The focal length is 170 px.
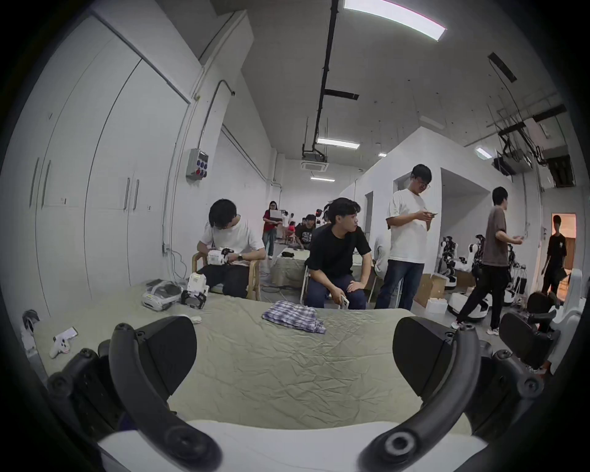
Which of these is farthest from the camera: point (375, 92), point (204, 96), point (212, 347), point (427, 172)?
point (375, 92)

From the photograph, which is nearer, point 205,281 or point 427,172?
point 205,281

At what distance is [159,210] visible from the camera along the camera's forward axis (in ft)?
4.87

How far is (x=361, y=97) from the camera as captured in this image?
14.246 feet

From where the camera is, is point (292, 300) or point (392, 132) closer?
point (292, 300)

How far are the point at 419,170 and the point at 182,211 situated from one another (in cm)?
265.6

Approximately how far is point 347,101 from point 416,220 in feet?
18.73

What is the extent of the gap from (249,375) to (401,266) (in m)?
1.46

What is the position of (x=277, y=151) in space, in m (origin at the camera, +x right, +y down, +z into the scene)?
(-1.047, -4.970, 9.383)

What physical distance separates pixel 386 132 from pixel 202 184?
7.45 m

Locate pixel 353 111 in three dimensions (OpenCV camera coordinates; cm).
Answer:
(219.6, -467.0, 521.5)

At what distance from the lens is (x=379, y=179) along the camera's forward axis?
14.436 feet

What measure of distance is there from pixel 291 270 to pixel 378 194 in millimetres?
3422

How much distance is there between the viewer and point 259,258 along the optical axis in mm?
1448

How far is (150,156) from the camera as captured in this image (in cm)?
119.3

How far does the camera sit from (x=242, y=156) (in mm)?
5351

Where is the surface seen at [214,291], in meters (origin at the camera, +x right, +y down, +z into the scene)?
(-0.644, 0.440, 1.260)

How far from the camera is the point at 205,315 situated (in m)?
0.80

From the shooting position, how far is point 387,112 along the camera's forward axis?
15.440 ft

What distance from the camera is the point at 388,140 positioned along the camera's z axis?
648.9 centimetres

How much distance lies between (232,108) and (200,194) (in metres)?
3.43

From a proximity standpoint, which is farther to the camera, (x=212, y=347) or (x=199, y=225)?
(x=199, y=225)

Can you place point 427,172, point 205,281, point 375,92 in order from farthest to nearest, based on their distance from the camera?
point 375,92 > point 427,172 > point 205,281
